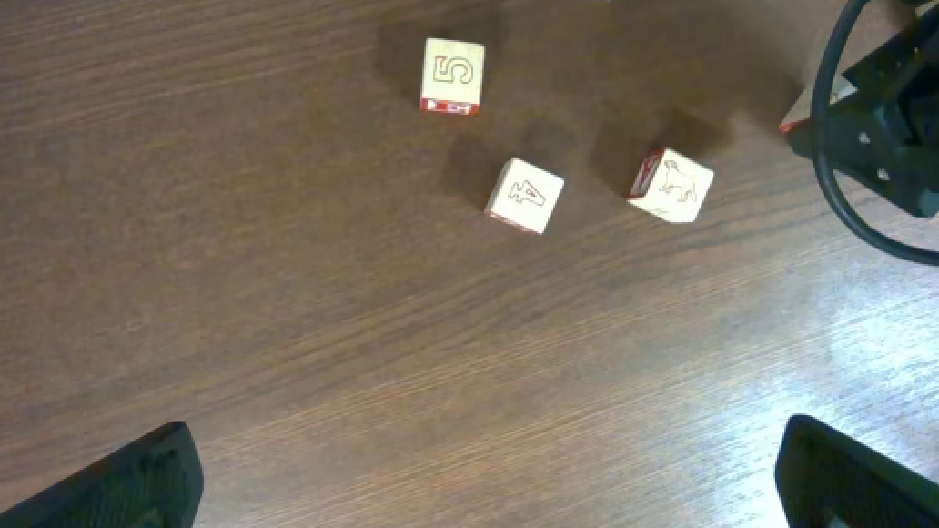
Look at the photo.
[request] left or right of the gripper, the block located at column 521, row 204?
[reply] right
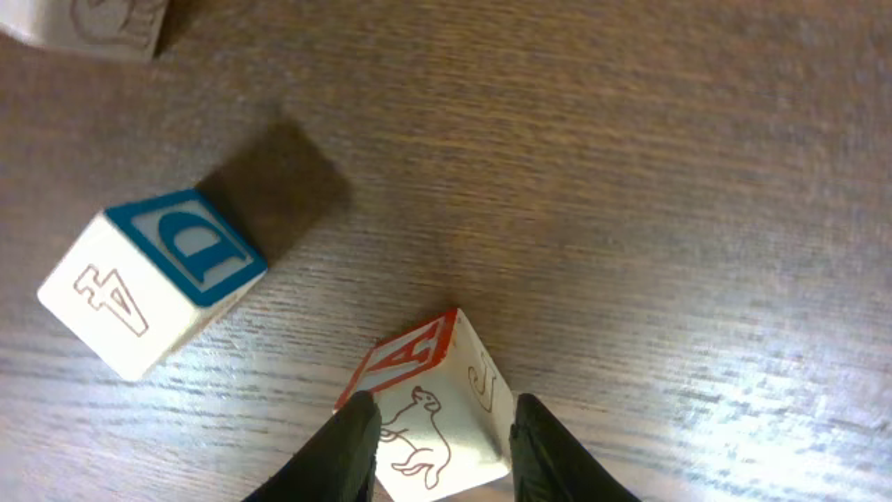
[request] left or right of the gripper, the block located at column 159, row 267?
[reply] left
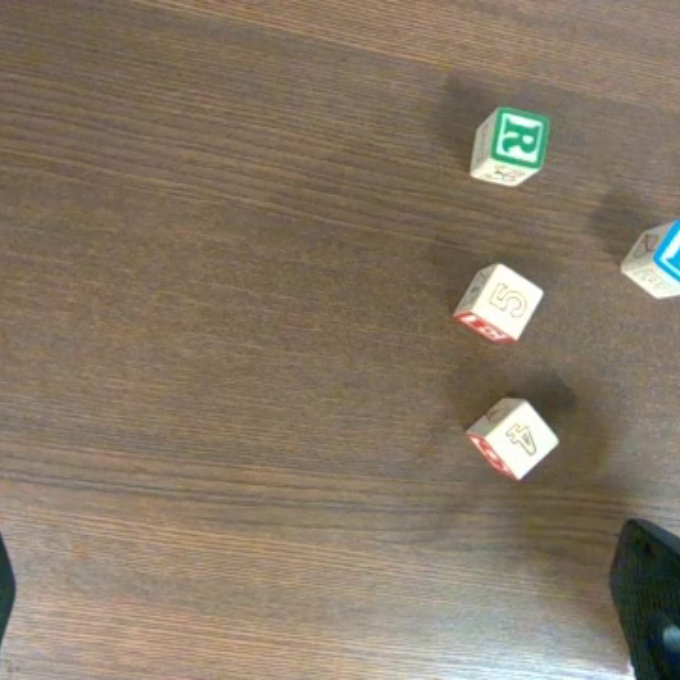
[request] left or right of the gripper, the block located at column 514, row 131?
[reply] right
